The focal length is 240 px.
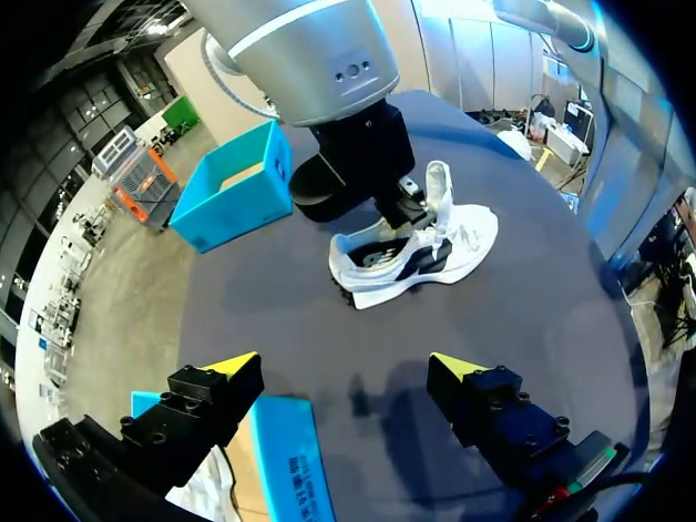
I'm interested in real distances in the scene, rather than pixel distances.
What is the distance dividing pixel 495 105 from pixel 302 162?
2.581 meters

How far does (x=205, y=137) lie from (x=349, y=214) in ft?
19.530

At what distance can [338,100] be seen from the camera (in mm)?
113

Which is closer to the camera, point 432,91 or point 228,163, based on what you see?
point 228,163

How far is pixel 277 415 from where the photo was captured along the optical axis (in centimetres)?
21.4

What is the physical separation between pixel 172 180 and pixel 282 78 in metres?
3.393

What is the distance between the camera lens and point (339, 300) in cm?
38.8

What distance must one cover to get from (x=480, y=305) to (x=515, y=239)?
158 mm

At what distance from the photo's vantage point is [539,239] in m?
0.339

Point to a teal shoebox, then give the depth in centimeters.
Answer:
(288,462), 18.2 centimeters

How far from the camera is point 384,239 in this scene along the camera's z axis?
14.28 inches

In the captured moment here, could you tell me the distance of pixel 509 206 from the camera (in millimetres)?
397

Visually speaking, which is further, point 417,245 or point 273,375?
point 273,375

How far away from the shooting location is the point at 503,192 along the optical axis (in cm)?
42.0

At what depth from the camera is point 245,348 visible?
0.381 metres

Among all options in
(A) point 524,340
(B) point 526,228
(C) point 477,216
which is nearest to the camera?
(A) point 524,340

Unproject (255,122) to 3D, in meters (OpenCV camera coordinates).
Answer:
(-1.014, -1.540, 2.120)

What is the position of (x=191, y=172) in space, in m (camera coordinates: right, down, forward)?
(-2.827, -1.632, 3.333)
